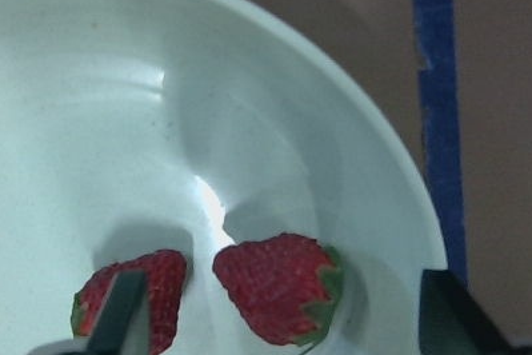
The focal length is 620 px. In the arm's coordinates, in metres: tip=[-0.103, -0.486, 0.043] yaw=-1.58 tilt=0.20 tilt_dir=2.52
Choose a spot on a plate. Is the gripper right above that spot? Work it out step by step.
Plate: at (30, 118)
Going straight down, the gripper lands at: (288, 273)
Offset right in the image ≈ -0.074 m
Offset up in the image ≈ 0.039 m
Image right, in the arm's axes = (cos(yaw), sin(yaw)) = (cos(-1.58), sin(-1.58)) = (-0.009, -1.000)
Image up, in the arm's axes = (-sin(yaw), cos(yaw)) = (1.000, -0.009)
Move = offset right · image right + offset up · image up = -0.074 · (-0.009, -1.000) + 0.039 · (1.000, -0.009) = (0.040, 0.074) m
New position = tip + move = (-0.103, -0.486) + (0.040, 0.074) = (-0.063, -0.412) m
Distance to move = √(0.040² + 0.074²) = 0.084 m
Lined up (within 0.02 m)? 0.084 ≥ 0.02, so no
